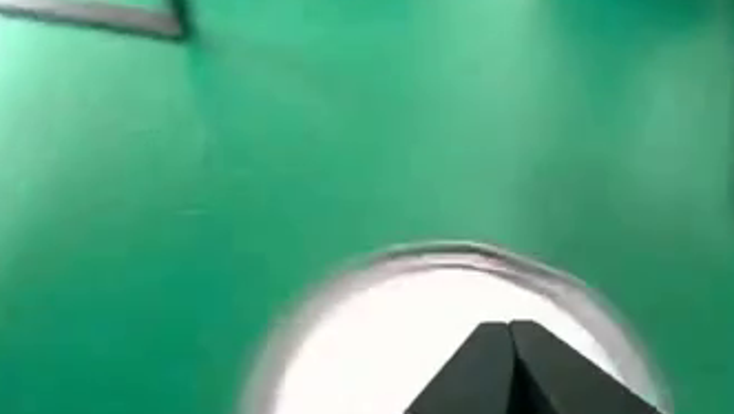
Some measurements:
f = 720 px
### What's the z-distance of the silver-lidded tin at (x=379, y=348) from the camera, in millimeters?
The depth is 181 mm.

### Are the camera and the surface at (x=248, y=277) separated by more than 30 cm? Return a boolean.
False

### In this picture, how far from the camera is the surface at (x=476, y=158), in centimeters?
Approximately 22.3 cm.

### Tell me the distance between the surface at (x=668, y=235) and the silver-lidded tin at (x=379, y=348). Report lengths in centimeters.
Approximately 9.2 cm.

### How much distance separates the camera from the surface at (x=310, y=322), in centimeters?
It's roughly 19.3 cm from the lens.

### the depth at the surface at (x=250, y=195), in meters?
Roughly 0.222 m from the viewpoint.

